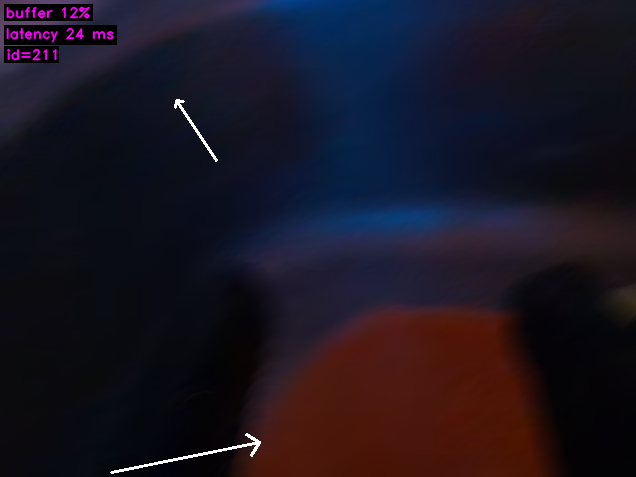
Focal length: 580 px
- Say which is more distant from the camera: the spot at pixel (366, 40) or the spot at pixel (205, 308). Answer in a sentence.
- The spot at pixel (366, 40) is farther.
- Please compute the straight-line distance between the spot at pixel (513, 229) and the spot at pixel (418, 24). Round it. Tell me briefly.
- About 0.13 m.
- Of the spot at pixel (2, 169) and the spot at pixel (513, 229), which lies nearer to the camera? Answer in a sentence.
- The spot at pixel (2, 169) is nearer.
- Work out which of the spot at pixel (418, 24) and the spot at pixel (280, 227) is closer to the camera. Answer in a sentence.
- The spot at pixel (418, 24) is nearer the lens.
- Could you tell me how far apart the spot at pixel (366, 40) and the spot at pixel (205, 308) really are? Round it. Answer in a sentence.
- My estimate is 0.27 m.
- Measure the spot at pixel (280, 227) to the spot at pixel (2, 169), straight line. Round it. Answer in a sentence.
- They're about 0.17 m apart.
